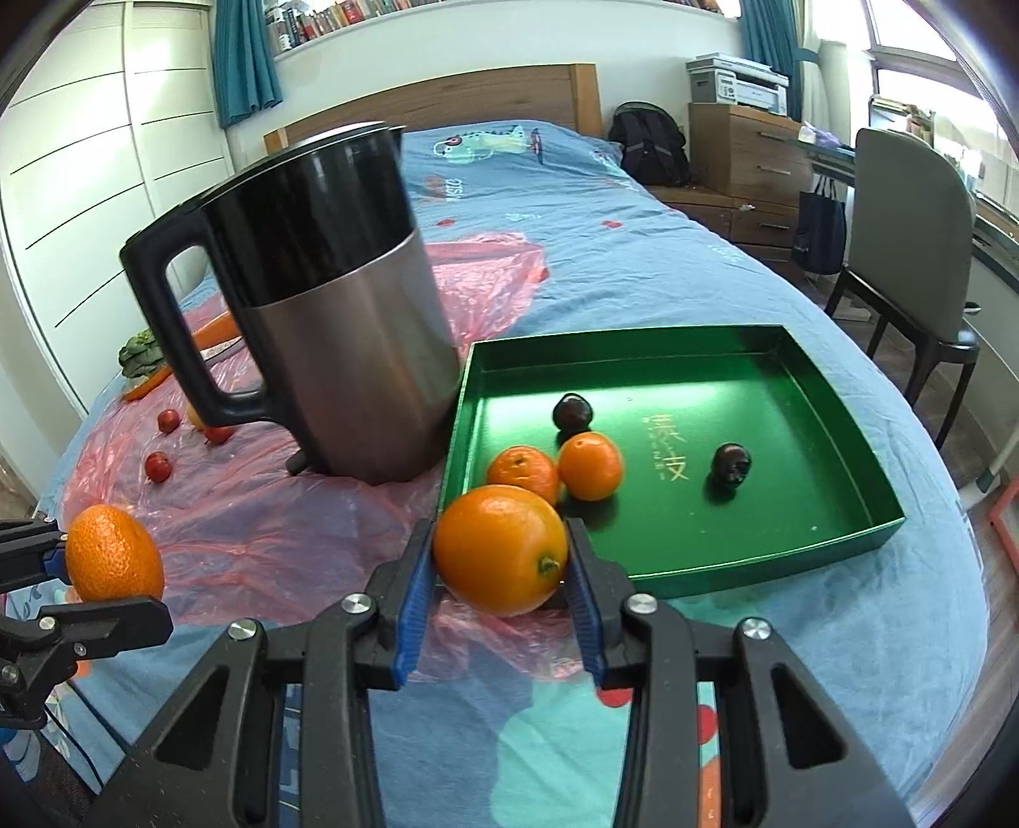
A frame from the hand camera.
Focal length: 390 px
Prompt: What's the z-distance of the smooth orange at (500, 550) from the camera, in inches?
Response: 3.7 in

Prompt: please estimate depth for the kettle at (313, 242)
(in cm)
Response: 17.0 cm

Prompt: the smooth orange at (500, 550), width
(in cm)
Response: 3.7 cm

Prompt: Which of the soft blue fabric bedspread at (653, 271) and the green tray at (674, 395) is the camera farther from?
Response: the soft blue fabric bedspread

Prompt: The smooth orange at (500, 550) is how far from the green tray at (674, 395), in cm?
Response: 25.1 cm

